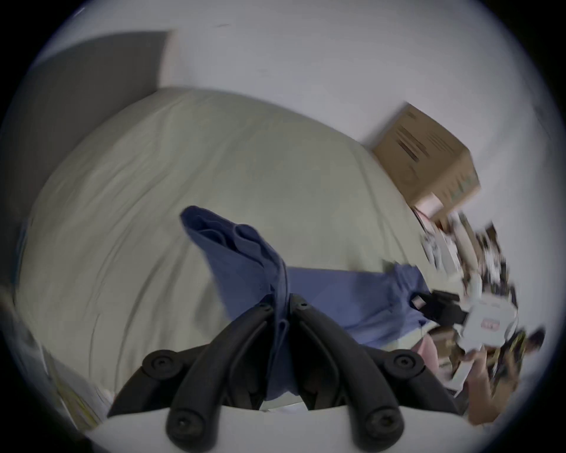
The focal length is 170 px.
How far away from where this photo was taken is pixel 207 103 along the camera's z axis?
0.565m

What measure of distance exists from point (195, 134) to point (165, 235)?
1.106ft

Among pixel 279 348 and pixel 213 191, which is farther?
pixel 213 191

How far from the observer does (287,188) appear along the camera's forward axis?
1.295ft

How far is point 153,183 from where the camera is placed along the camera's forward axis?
262 millimetres

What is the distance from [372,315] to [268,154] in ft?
1.549

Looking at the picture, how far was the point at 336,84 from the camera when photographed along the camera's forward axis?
0.716 m

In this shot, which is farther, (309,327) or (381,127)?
(381,127)

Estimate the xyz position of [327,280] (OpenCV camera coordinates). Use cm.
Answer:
(7.8, 9.5, 28.5)

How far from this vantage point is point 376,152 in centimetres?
104.4

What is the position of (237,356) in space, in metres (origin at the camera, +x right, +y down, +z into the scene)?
(-0.018, 0.051, 0.052)

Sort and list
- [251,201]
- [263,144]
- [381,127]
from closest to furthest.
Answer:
[251,201] < [263,144] < [381,127]

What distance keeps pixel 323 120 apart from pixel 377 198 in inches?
26.73

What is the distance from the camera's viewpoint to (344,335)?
2.45 inches

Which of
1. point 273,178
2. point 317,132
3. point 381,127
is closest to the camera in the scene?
point 273,178

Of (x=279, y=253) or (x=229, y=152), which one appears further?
(x=229, y=152)

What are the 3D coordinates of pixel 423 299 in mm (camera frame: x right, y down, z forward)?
(258, 133, 219)

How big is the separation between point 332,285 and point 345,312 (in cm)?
5.5

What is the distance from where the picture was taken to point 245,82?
68.8cm

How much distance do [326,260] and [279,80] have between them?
3.166ft

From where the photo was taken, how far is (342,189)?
0.497 metres

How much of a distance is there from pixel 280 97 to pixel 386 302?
1.065 metres

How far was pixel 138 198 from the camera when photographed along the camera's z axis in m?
0.232
